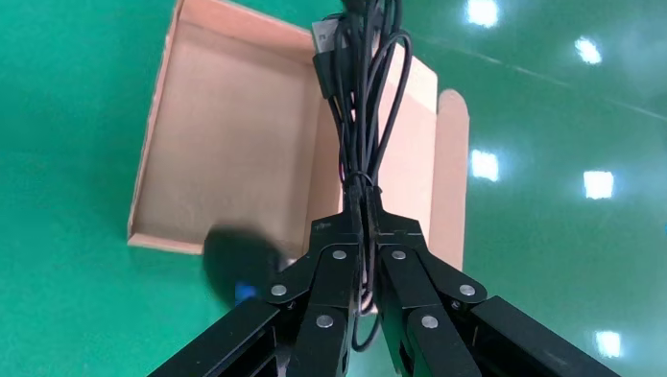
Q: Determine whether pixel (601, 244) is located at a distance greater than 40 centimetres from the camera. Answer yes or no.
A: yes
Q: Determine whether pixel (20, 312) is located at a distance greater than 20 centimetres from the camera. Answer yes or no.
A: yes
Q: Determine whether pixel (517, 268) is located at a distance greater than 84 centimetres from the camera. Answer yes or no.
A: no
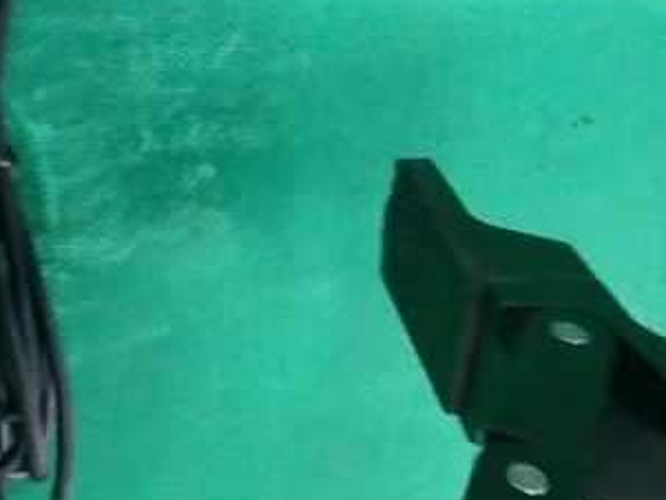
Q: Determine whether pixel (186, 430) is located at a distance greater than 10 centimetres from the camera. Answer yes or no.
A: yes
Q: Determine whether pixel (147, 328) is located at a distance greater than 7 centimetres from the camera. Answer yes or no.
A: yes
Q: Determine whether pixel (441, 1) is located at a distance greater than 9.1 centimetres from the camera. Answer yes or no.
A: yes
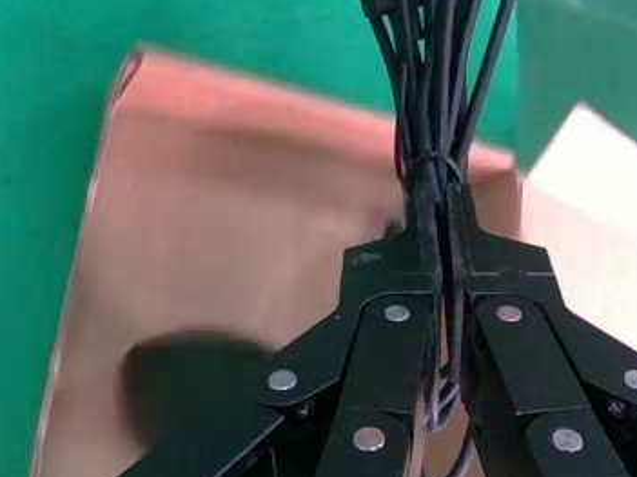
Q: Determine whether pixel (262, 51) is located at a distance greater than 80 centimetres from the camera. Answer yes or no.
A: no
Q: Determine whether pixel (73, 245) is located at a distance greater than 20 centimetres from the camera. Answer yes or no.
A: yes
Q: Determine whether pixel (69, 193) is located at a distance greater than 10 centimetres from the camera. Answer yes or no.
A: yes
